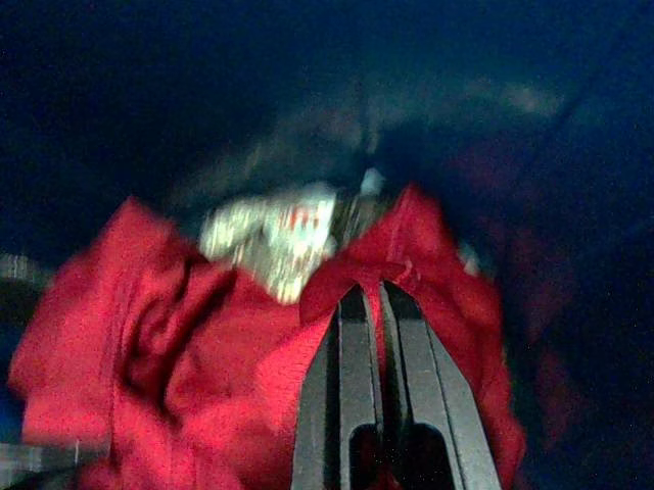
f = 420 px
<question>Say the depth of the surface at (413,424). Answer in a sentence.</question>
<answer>Looking through the camera, the surface at (413,424) is about 2.7 inches away.</answer>
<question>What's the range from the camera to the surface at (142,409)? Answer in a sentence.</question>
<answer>The surface at (142,409) has a depth from the camera of 6.6 inches.</answer>
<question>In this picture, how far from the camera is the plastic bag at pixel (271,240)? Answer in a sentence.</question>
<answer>The estimated depth of the plastic bag at pixel (271,240) from the camera is 11.8 inches.</answer>
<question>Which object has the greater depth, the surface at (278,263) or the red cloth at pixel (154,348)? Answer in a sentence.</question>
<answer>Of the surface at (278,263) and the red cloth at pixel (154,348), the one farther from the camera is the surface at (278,263).</answer>
